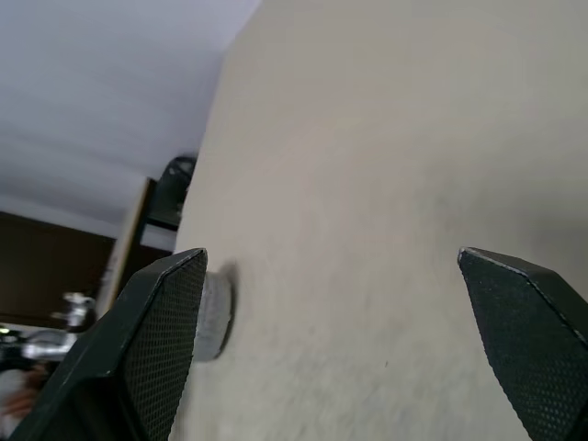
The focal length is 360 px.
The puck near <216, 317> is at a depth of 34.7 cm.
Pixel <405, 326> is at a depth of 16.7 cm.
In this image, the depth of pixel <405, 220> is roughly 18.4 cm.
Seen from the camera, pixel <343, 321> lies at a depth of 20.7 cm.
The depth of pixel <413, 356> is 15.9 cm.
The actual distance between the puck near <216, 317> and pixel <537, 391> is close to 30.8 cm.
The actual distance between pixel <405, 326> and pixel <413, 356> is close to 1.3 cm.
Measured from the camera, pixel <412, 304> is 16.7 cm away.
